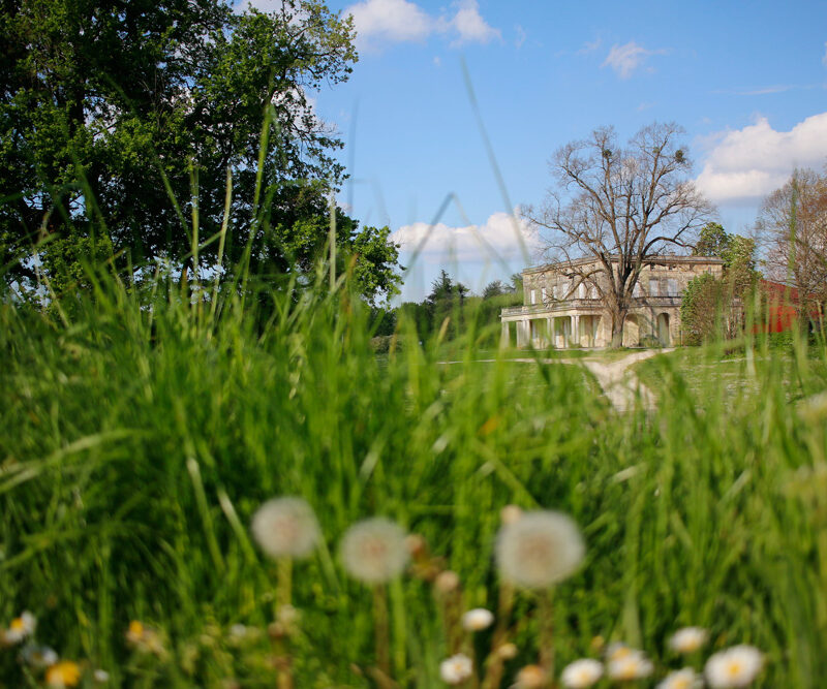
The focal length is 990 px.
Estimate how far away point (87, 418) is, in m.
0.53
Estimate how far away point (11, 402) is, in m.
0.53
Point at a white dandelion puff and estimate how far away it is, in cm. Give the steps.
Pixel: (539, 550)
Edge pixels: (497, 561), (582, 537)
Size in pixels = sqrt((582 - 497)^2 + (561 - 537)^2) = 88 px
True size: about 4.5 cm
Depth = focal length * true size / size in pixels = 990 * 4.5 / 88 = 50.6 cm
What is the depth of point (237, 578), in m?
0.52
